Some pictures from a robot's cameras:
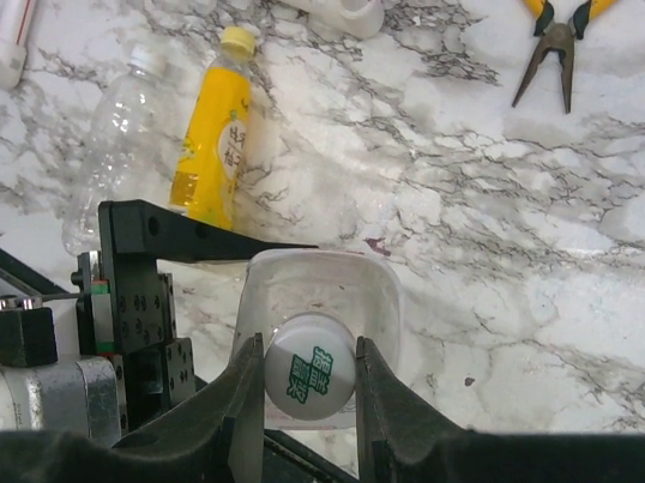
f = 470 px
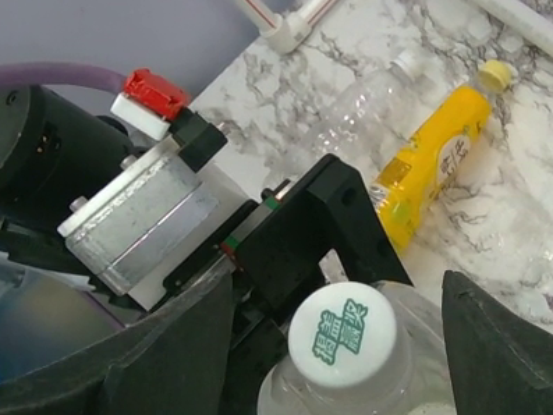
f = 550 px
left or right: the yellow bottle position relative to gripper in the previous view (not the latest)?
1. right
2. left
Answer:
2
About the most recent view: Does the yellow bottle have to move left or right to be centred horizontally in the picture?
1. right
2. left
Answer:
2
